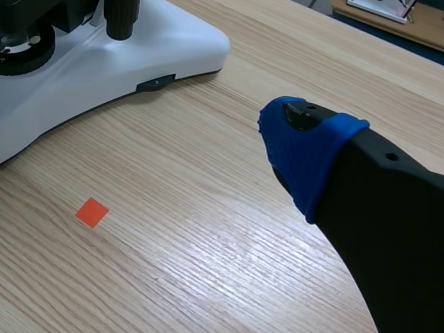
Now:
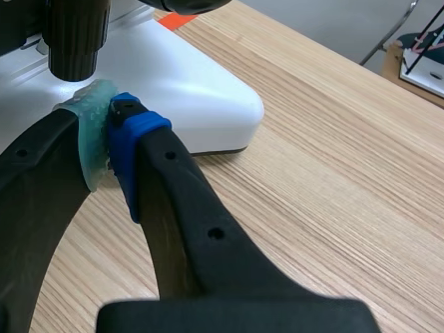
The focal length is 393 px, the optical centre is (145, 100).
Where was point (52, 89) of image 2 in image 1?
[105, 46]
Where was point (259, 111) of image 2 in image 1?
[228, 45]
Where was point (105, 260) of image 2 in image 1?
[147, 142]
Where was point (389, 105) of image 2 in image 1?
[317, 29]
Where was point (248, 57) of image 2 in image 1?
[217, 7]
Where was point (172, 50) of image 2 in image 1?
[167, 12]
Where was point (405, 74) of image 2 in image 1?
[351, 0]
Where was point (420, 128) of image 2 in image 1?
[337, 43]
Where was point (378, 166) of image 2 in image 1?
[307, 71]
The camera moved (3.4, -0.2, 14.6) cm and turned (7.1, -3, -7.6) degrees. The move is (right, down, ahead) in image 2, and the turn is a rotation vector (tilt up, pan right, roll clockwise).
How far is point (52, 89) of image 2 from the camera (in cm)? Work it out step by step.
In image 1: (105, 46)
Lens distortion: small
With the camera's turn undone = (105, 46) rotated by (-7.1, 3, 7.6) degrees = (130, 92)
Shift in x = 130 − 52 = 78 px
Pixels from centre = 130 − 145 = -15 px
Depth = (focal length × move right − pixels from centre × move ahead) ÷ shift = (393 × 3.4 − (-15) × 14.6) ÷ 78 = (1336.2 − (-219)) ÷ 78 = 1555.2 ÷ 78 = 19.9 cm
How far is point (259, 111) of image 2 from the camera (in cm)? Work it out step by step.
In image 1: (228, 45)
Lens distortion: small
With the camera's turn undone = (228, 45) rotated by (-7.1, 3, 7.6) degrees = (252, 106)
Shift in x = 252 − 259 = -7 px, too small to triangulate
Estimated depth ≈ 25.4 cm
